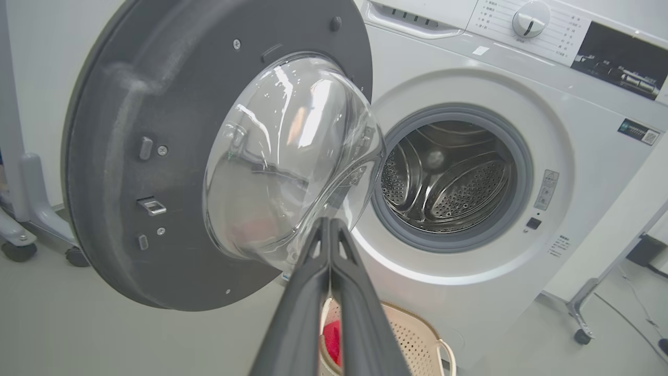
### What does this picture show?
A gripper is in front of a white front-loading washing machine with its round door open and a laundry basket on the floor below.

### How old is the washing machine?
The photo can't show how old it is.

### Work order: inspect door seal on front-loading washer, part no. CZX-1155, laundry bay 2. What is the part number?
CZX-1155

### Along the viewing direction, how far away is the bare steel drum at pixel 443,183, in inches? Round it.
Somewhere near 34 inches.

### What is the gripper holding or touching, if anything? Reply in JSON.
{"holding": null, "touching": null}

